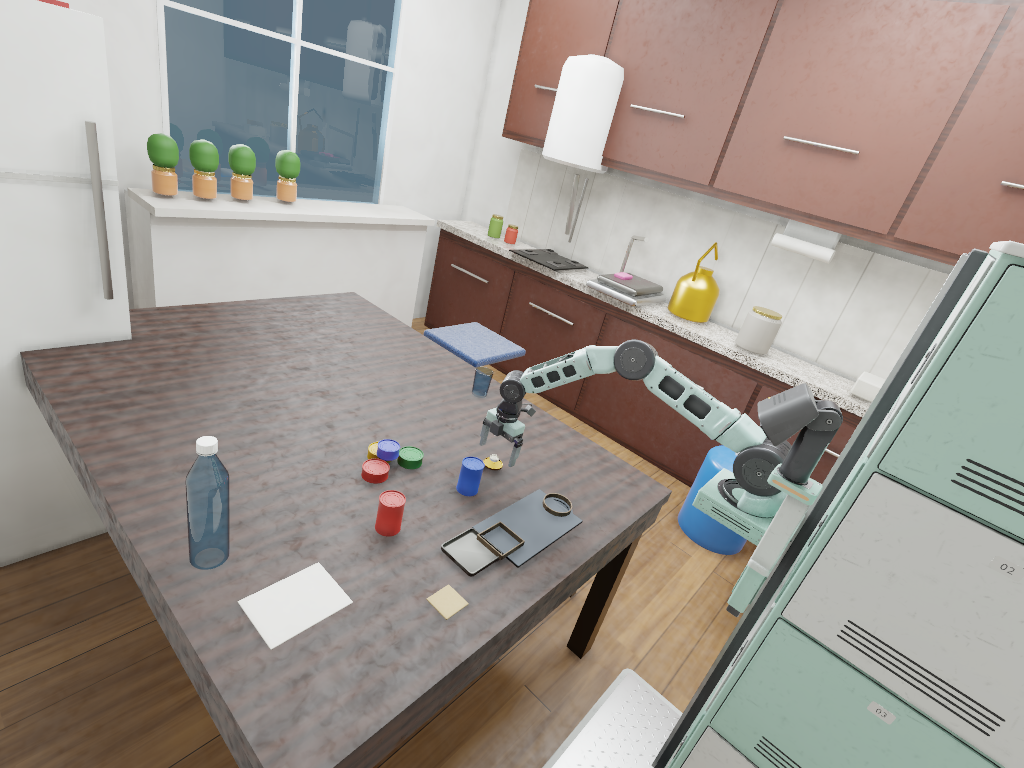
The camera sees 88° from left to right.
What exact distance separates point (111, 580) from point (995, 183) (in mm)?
3729

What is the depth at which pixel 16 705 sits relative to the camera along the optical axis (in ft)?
4.758

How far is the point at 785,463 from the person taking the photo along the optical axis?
874 millimetres

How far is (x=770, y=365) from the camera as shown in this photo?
278.9 centimetres

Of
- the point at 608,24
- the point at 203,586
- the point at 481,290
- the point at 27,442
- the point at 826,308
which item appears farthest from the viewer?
the point at 481,290

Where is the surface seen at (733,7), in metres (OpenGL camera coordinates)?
(1.120, 1.904, -2.674)

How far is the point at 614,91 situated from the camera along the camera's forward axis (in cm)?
311.8

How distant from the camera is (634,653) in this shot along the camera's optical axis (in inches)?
81.63

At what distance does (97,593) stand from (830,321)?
348.6cm

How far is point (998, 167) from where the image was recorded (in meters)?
2.172

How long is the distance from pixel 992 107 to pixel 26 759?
3898mm

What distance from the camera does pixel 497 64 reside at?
397.5cm

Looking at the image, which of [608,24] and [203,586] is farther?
[608,24]

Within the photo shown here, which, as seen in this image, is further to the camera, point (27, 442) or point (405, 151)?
point (405, 151)

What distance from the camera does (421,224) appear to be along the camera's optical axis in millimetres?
3705

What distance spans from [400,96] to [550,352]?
2.026 m

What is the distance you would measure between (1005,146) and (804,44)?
96.6 centimetres

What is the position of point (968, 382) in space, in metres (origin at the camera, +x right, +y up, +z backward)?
(0.566, 0.002, -0.656)

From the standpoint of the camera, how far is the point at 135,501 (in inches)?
46.02

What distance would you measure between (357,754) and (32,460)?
5.245 ft

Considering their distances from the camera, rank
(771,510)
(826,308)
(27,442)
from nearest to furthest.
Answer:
1. (771,510)
2. (27,442)
3. (826,308)

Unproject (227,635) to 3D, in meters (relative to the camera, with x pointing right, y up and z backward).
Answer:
(-0.511, -0.452, -0.951)

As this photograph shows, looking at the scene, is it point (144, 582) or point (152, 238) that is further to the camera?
point (152, 238)
